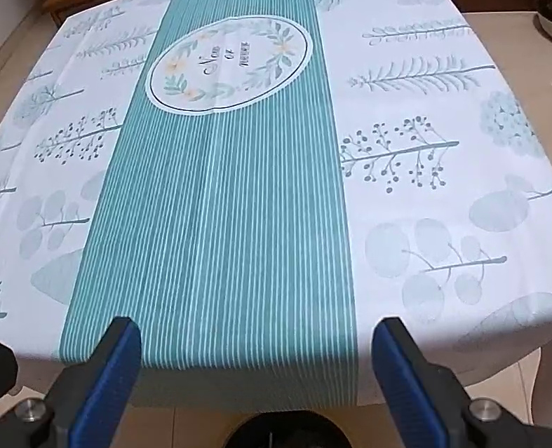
How far back from the lens is the point at (x=276, y=294)?
A) 151 millimeters
B) 298 millimeters

B) 298 millimeters

How far back from the lens is the point at (x=506, y=146)?
A) 952 millimeters
B) 193 millimeters
C) 559 millimeters
D) 329 millimeters

D) 329 millimeters

How far back from the lens is the point at (x=503, y=66)?
A) 1343 millimeters
B) 2456 millimeters

A) 1343 millimeters

How far back from the lens is the point at (x=395, y=125)?
A) 367 millimeters
B) 251 millimeters
C) 535 millimeters
D) 172 millimeters

A) 367 millimeters

